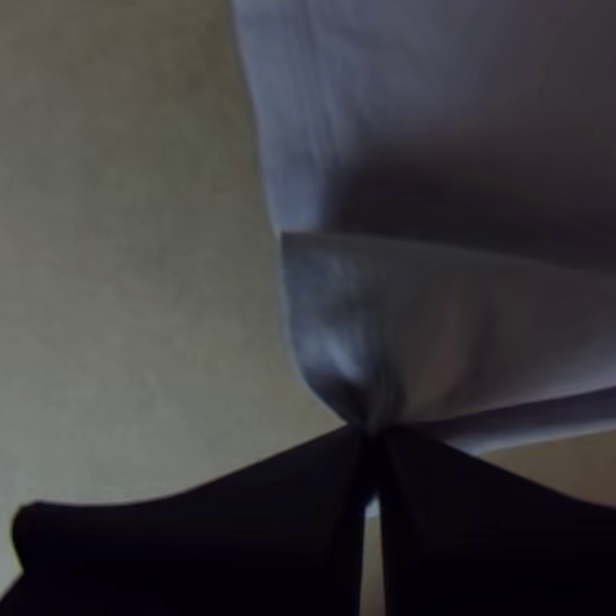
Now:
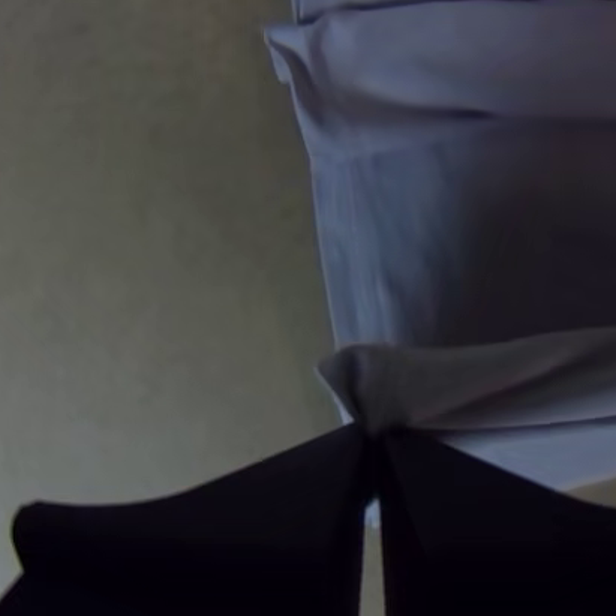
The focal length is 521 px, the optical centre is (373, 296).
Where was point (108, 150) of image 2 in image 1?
out of view
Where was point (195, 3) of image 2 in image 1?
out of view
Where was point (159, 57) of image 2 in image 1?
out of view
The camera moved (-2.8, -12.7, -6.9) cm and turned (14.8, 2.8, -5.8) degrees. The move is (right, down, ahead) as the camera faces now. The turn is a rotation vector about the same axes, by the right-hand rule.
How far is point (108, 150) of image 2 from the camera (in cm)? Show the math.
Same point in image 1: out of view, so can't triangulate
Estimated depth: about 19.4 cm
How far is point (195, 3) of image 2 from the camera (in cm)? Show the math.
Same point in image 1: out of view, so can't triangulate
Estimated depth: about 19.4 cm
